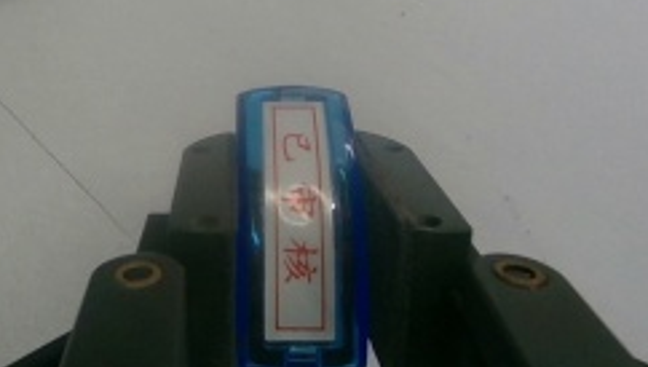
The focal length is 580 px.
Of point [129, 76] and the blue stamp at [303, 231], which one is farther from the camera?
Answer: That would be point [129, 76].
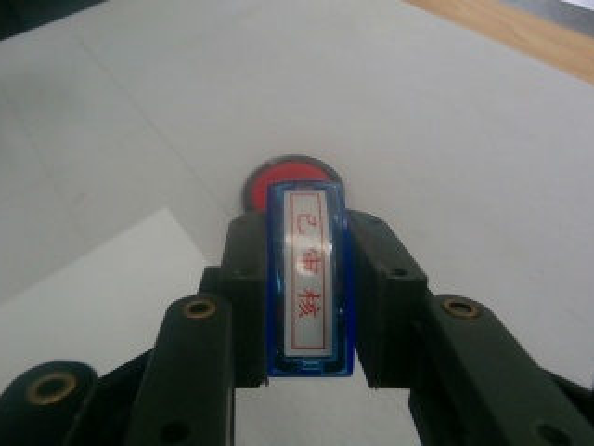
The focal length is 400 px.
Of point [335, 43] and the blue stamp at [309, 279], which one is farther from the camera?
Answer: That would be point [335, 43].
